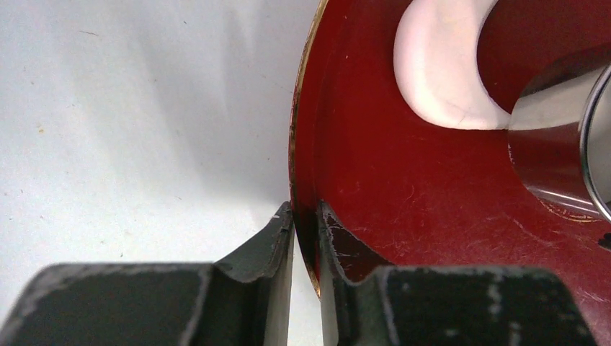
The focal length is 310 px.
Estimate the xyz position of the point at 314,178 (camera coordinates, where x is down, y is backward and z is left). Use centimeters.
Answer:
(0.2, -14.3, -0.3)

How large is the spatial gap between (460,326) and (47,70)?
182mm

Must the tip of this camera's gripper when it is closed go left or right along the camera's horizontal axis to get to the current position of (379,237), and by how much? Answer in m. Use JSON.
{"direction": "right", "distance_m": 0.037}

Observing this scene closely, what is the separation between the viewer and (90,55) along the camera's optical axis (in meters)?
0.138

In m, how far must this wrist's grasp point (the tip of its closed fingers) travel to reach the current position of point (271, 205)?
0.017

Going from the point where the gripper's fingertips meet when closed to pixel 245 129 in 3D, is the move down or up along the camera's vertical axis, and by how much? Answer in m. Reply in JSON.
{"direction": "up", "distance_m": 0.040}

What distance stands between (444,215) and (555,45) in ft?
0.301

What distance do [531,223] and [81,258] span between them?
0.228 meters

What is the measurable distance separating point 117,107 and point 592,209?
0.194 metres

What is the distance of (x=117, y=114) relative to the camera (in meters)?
0.143

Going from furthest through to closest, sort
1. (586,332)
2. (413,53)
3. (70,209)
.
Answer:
1. (70,209)
2. (413,53)
3. (586,332)

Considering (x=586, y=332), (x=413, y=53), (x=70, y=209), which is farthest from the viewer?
(x=70, y=209)

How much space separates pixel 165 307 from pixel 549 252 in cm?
19.3

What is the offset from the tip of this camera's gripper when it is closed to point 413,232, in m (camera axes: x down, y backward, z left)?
(0.010, -0.004, -0.054)

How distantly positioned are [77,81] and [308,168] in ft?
0.370

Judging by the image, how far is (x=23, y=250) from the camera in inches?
5.99

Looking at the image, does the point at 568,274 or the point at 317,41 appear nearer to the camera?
the point at 317,41

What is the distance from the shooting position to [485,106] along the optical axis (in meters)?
0.138

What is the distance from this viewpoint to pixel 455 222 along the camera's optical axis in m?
0.154

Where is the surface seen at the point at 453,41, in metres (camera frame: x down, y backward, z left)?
(-0.055, -0.128, -0.060)

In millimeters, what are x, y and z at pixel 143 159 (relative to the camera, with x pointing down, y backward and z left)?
(-7, -147, 78)

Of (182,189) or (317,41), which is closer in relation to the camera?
(317,41)

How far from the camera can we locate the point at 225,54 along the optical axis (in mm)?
140

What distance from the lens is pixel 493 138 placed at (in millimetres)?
147

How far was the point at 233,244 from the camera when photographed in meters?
0.155

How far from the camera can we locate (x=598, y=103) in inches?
3.81
